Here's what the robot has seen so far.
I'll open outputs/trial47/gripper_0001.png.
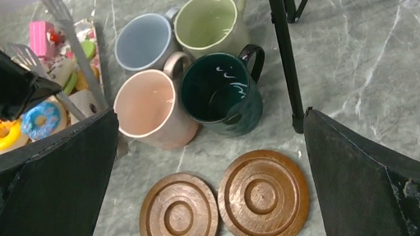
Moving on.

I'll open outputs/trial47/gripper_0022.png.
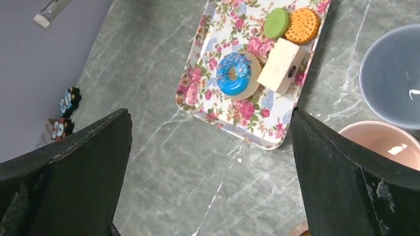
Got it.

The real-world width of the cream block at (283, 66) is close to 0.04 m.
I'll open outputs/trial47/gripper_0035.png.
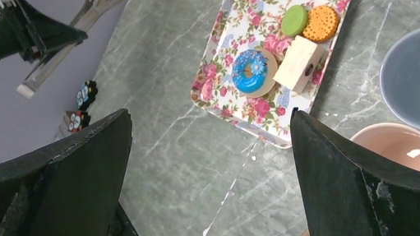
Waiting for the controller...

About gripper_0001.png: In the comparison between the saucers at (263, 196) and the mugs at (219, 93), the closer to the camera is the saucers.
